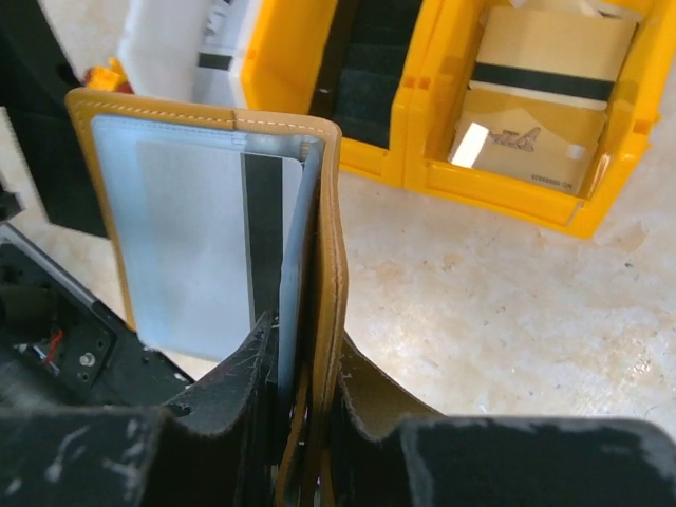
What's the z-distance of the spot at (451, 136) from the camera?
~0.324 m
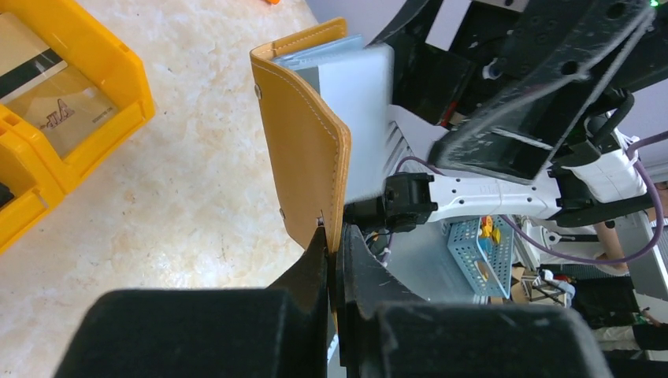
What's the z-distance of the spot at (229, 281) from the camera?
~0.408 m
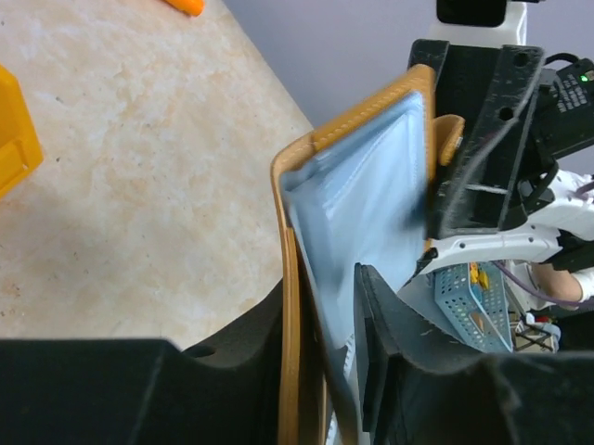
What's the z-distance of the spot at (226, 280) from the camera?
~0.428 m
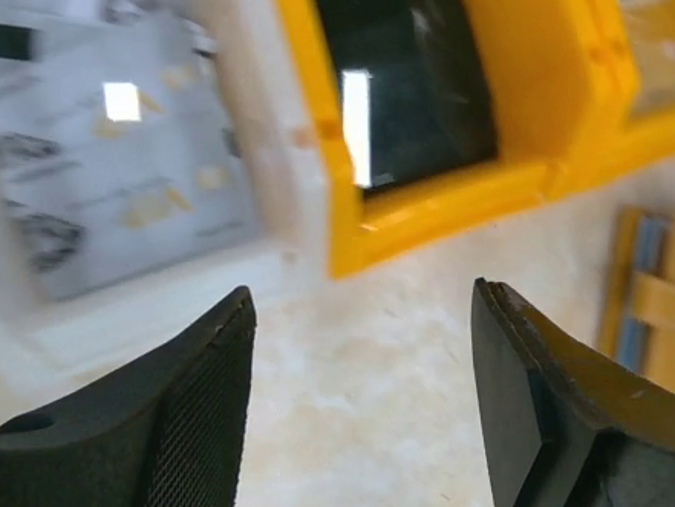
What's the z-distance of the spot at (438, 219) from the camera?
~0.271 m
